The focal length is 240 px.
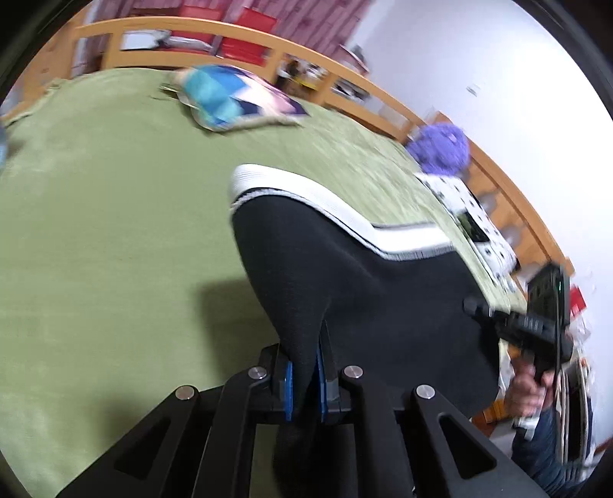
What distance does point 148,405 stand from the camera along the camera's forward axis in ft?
0.463

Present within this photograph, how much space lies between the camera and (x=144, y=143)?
0.316 meters

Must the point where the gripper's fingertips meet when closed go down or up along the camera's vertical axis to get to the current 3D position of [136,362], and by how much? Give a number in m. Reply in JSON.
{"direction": "down", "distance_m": 0.050}

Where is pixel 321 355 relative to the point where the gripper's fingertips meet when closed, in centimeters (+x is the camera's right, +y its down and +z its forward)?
(0.8, 0.1, -3.9)

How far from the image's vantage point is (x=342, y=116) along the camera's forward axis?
0.953m

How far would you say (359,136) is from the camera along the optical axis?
927 mm

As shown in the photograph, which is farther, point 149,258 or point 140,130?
point 140,130

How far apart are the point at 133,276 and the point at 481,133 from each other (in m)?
1.769

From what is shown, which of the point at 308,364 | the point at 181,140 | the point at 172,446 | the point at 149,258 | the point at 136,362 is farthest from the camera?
the point at 181,140

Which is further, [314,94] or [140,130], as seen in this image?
[314,94]

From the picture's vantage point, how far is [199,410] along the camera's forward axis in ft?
0.199

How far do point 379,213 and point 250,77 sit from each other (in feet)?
1.714

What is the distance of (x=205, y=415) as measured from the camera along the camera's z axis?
61mm

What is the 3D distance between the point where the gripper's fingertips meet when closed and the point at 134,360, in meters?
0.157

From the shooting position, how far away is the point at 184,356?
0.184 m

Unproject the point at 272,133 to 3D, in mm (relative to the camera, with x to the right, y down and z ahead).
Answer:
(-77, -343, 538)

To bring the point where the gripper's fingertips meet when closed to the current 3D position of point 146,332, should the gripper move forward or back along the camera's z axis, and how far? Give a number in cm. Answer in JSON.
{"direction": "forward", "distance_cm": 4.7}

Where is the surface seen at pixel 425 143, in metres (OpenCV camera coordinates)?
(0.743, -0.747, 1.145)

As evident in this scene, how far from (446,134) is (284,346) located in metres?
1.515

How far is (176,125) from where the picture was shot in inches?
15.22

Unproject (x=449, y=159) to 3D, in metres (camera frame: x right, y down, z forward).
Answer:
(0.849, -0.619, 1.064)

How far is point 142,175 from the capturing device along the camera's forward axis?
275 millimetres

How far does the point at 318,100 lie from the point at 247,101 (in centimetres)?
64.3

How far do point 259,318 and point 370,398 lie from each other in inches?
7.61

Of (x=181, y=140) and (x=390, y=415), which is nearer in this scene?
(x=390, y=415)

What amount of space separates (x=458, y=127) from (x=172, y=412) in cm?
165.1

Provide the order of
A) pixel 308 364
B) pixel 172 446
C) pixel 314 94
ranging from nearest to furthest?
1. pixel 172 446
2. pixel 308 364
3. pixel 314 94
